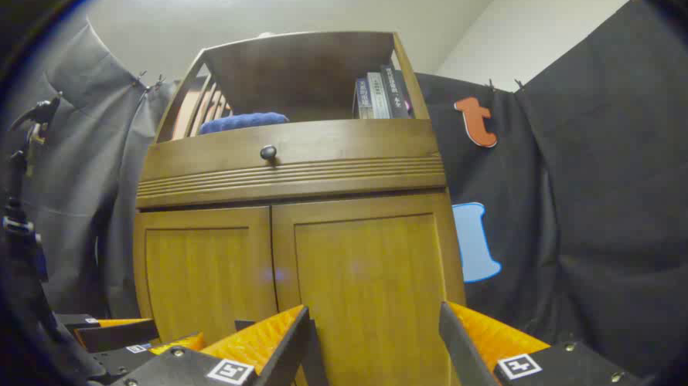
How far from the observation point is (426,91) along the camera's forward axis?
107.5cm

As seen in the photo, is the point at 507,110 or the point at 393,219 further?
the point at 507,110

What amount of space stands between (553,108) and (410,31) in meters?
1.75

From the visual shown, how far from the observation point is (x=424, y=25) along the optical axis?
1.73 meters

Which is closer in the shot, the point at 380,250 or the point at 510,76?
the point at 380,250

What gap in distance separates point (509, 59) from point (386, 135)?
1.47 m

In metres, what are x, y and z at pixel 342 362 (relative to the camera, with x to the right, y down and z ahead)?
(-0.010, 0.262, 0.264)

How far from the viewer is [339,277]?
0.31 metres

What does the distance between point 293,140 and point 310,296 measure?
0.857ft

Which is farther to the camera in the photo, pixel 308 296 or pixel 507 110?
pixel 507 110

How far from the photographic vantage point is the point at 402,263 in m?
0.32

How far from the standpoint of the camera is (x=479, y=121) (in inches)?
38.08

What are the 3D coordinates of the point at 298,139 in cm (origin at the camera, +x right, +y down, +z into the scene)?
(-7.3, -9.6, 37.9)

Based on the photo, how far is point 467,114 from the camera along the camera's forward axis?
0.99 metres

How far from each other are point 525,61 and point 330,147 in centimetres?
143.9

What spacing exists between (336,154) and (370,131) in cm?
7.4

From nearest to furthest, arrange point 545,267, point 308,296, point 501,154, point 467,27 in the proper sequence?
point 308,296
point 545,267
point 501,154
point 467,27

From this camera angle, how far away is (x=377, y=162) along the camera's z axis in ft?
1.20

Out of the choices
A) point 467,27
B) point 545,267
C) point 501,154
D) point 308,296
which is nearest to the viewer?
point 308,296

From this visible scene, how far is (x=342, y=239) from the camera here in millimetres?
331

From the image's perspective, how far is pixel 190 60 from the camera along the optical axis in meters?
1.83

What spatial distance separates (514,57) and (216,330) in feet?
6.12

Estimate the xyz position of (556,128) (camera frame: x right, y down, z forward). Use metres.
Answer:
(0.907, -0.342, 0.743)
